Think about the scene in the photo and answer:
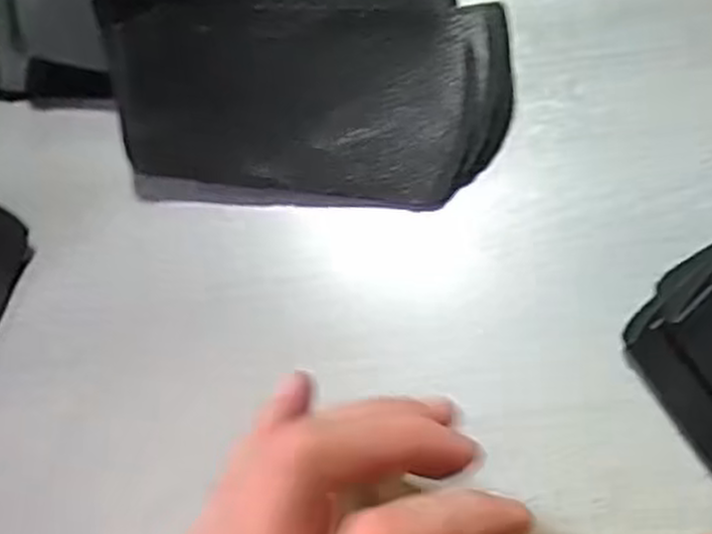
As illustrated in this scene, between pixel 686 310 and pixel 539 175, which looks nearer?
pixel 686 310

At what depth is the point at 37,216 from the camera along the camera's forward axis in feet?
1.12

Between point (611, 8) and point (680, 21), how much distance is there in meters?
0.03

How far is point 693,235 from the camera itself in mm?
311

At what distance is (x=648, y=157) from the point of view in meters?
0.33

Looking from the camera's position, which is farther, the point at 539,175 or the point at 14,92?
the point at 14,92

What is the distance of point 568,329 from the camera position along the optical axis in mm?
302

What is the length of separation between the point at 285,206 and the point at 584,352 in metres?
0.13

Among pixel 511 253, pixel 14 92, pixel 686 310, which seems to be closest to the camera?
pixel 686 310

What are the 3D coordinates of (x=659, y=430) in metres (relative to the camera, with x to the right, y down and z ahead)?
(0.111, 0.059, 0.278)

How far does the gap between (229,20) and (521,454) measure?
0.673 ft

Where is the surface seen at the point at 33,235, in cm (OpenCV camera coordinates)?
(-12.4, -1.0, 33.9)

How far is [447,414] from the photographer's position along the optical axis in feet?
0.73

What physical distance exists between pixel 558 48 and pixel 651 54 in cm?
4.0

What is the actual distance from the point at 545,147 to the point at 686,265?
0.08m

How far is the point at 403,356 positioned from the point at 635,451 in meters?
0.09

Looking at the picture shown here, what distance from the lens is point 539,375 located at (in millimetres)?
296

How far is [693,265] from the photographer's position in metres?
0.30

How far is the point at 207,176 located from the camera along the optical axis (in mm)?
343

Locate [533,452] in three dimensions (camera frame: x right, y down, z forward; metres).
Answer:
(0.065, 0.067, 0.283)

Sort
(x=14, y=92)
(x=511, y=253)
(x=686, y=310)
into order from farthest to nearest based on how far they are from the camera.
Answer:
(x=14, y=92) > (x=511, y=253) > (x=686, y=310)

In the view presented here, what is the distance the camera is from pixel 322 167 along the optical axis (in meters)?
0.34

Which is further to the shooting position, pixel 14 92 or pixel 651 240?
pixel 14 92
